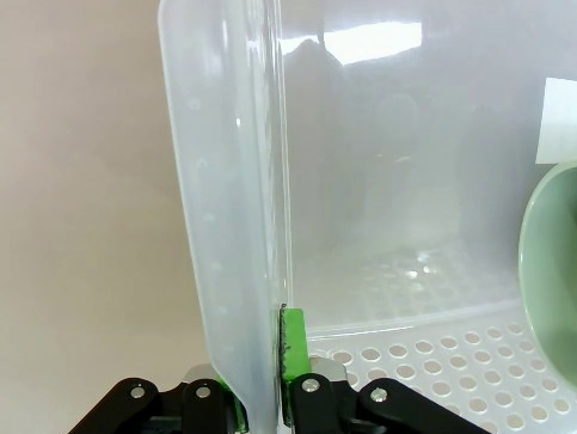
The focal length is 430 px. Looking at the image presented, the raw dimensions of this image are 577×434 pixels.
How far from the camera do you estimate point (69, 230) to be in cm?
19.1

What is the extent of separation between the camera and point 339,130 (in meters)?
0.174

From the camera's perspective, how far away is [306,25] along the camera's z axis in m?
0.153

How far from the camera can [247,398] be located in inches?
3.79

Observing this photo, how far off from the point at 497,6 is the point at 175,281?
19.1cm

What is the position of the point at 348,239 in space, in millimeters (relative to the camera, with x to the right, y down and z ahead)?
(28, 10, 198)

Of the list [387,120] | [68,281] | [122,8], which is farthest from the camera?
[68,281]

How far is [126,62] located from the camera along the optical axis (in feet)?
0.505

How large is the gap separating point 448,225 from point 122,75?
0.518 feet

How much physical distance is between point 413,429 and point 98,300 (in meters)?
0.181

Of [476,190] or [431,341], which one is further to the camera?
[431,341]

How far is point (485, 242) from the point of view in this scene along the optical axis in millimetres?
203

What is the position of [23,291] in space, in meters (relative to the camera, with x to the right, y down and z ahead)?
(-0.149, 0.043, 0.210)

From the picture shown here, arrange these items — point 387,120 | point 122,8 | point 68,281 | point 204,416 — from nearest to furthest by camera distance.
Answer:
point 204,416 → point 122,8 → point 387,120 → point 68,281

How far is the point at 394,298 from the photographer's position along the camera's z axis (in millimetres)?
214

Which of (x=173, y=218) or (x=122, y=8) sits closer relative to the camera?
(x=122, y=8)

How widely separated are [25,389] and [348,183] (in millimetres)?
265

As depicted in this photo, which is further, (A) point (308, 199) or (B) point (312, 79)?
(A) point (308, 199)

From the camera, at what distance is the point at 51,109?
0.532 feet

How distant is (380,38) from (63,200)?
0.511 ft

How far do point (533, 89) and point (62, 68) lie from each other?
0.202m

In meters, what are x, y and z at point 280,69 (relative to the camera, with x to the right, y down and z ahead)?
(-0.003, -0.058, 0.163)

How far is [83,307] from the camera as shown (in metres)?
0.214
